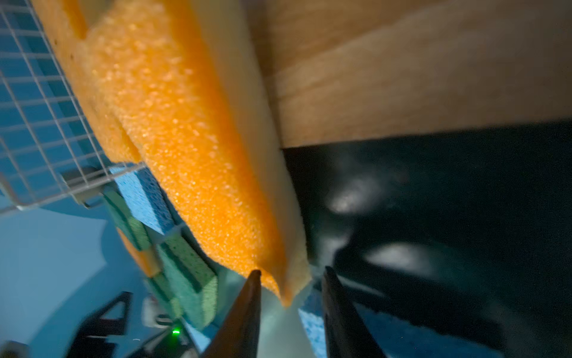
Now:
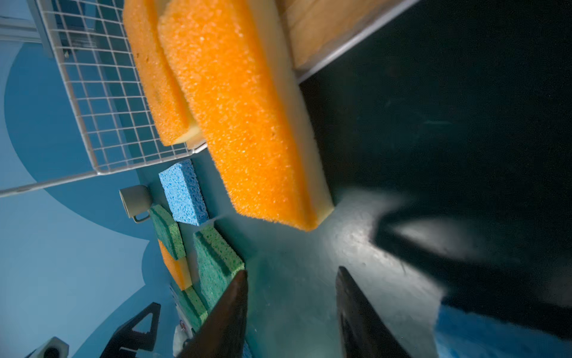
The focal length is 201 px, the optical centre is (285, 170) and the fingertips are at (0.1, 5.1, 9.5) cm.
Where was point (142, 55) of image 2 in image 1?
[63, 47]
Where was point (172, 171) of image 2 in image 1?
[126, 173]
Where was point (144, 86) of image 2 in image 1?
[73, 86]
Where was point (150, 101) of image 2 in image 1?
[83, 106]
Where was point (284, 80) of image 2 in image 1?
[269, 168]
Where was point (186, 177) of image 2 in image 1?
[144, 184]
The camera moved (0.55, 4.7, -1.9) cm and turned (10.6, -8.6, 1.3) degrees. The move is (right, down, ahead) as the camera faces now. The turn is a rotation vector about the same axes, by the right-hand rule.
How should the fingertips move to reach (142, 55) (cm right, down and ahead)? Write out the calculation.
Match in image 1: (63, 47)
Lens distortion: small
Without the rotation = (63, 47) rotated by (-10.6, 8.6, -1.3) degrees = (132, 109)
Shift in y = 109 - 55 = 54 px
Pixels from centre = 109 - 170 = -61 px
Depth = (focal length * move down - pixels from centre * move ahead) / shift = (201 * 4.7 - (-61) * (-1.9)) / 54 = (944.7 - 115.9) / 54 = 828.8 / 54 = 15.3 cm
Right of the camera: about -10.9 cm
Down from the camera: about -8.1 cm
From the fingertips = (right, down, depth) - fingertips = (-10.9, -8.1, 15.3) - (0.1, 5.1, 9.5) = (-11.0, -13.2, 5.8) cm
Is that point where the fingertips would close? no
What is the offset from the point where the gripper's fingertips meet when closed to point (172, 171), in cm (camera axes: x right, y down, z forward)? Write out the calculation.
Match in image 1: (126, 173)
Lens distortion: small
Without the rotation = (126, 173) rotated by (-10.6, 8.6, -1.3) degrees = (168, 212)
Shift in y = 212 - 171 = 41 px
Pixels from centre = 212 - 170 = 42 px
Depth = (focal length * move down - pixels from centre * move ahead) / shift = (201 * 4.7 - 42 * (-1.9)) / 41 = (944.7 - (-79.8)) / 41 = 1024.5 / 41 = 25.0 cm
Right of the camera = (x - centre x) * depth / focal length = (172 - 285) * 25.0 / 201 = -14.1 cm
Down from the camera = (y - centre y) * depth / focal length = (171 - 170) * 25.0 / 201 = 0.1 cm
From the fingertips = (right, down, depth) - fingertips = (-14.1, 0.1, 25.0) - (0.1, 5.1, 9.5) = (-14.2, -5.0, 15.5) cm
Is that point where the fingertips would close? no
